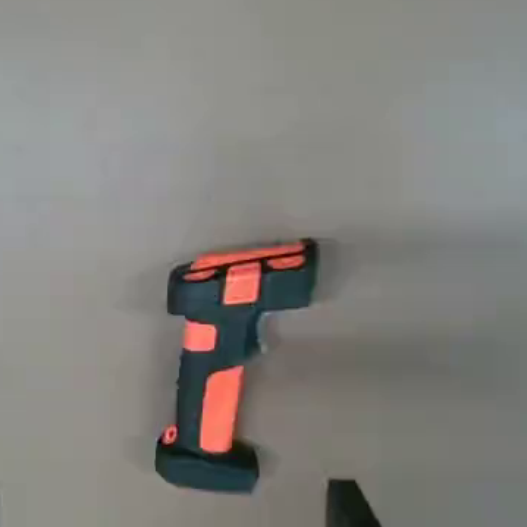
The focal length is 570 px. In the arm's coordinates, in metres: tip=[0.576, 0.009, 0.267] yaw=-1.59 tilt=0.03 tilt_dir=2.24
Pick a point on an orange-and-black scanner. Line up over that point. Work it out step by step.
Orange-and-black scanner: pixel (225, 360)
Where the gripper would land: (193, 329)
Gap right in the picture ≈ 0.021 m
Gap up in the picture ≈ -0.023 m
Picture right, in the arm's axes = (cos(yaw), sin(yaw)) = (cos(-1.59), sin(-1.59)) = (-0.019, -1.000)
Picture up, in the arm's axes = (-sin(yaw), cos(yaw)) = (1.000, -0.019)
Move = gap right × picture right + gap up × picture up = 0.021 × (-0.019, -1.000) + (-0.023) × (1.000, -0.019) = (-0.023, -0.021) m
New position = tip + move = (0.576, 0.009) + (-0.023, -0.021) = (0.553, -0.012) m
Distance to move = √((-0.023)² + (-0.021)²) = 0.031 m
Lined up before moving (within 0.02 m)? 0.031 ≥ 0.02, so no
